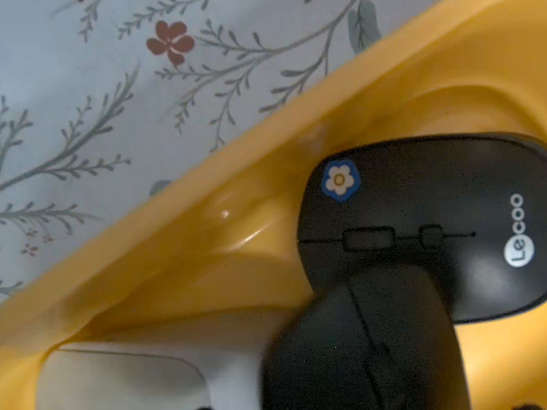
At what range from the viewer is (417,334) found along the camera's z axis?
0.091 metres

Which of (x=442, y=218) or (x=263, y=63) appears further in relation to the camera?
(x=263, y=63)

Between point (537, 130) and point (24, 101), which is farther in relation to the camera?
point (24, 101)

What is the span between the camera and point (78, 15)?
147 mm

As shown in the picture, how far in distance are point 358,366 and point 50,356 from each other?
0.322 ft

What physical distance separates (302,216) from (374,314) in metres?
0.037

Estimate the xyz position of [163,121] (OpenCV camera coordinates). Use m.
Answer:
(-0.036, -0.027, 0.146)

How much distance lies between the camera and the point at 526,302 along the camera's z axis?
0.098 metres

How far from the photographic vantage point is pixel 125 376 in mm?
120

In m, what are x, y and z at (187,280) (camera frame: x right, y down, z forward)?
(-0.028, 0.025, 0.144)

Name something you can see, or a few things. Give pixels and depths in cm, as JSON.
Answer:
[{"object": "Lecoo mouse", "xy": [454, 223], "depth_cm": 10.0}, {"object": "white mouse", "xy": [124, 400], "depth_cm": 11.5}]

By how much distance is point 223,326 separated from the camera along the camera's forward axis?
129 mm

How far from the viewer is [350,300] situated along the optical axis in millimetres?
96

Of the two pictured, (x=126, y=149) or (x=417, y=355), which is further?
(x=126, y=149)

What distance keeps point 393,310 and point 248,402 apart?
0.050 metres

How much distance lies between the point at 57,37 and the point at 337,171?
10.6 centimetres

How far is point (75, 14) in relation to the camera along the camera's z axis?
147 mm

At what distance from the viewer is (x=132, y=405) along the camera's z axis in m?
0.114
